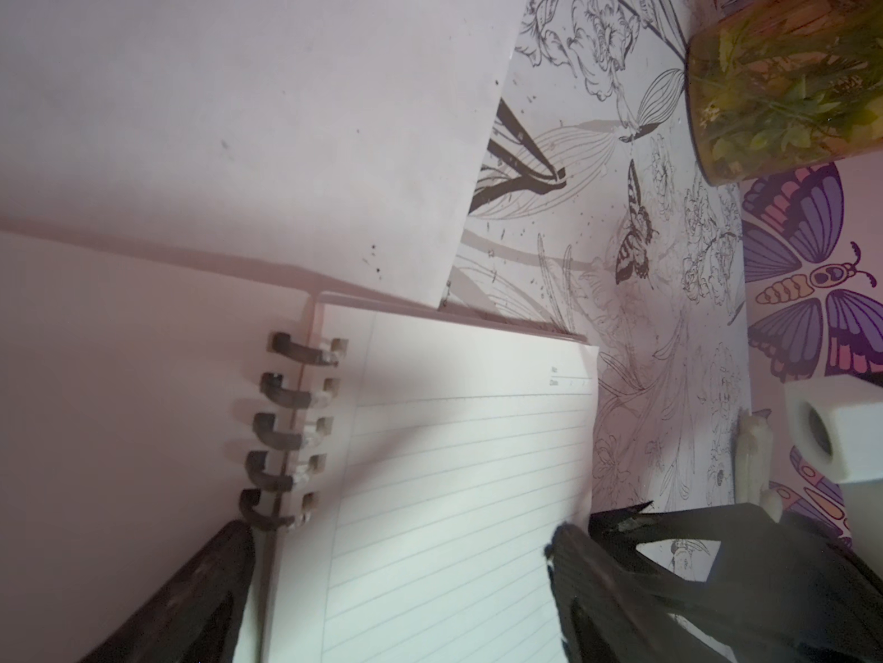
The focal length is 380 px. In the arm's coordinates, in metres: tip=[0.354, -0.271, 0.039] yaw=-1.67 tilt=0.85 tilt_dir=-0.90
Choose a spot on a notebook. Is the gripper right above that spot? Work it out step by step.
Notebook: pixel (90, 385)
Where the gripper would land: (356, 517)
Offset right in the image: about -0.062 m
Offset up in the image: about 0.039 m
Image right, in the arm's axes = (cos(yaw), sin(yaw)) = (cos(-1.67), sin(-1.67)) = (-0.099, -0.995)
Image up, in the arm's axes = (-sin(yaw), cos(yaw)) = (0.995, -0.099)
Move = offset right * image right + offset up * image up = -0.062 * (-0.099, -0.995) + 0.039 * (0.995, -0.099) = (0.045, 0.058) m
Goal = tip + move = (0.354, -0.271) + (0.045, 0.058) = (0.399, -0.213) m
Distance to move = sqrt(0.045^2 + 0.058^2) = 0.073 m
Lined up (within 0.02 m)? 0.073 >= 0.02, so no
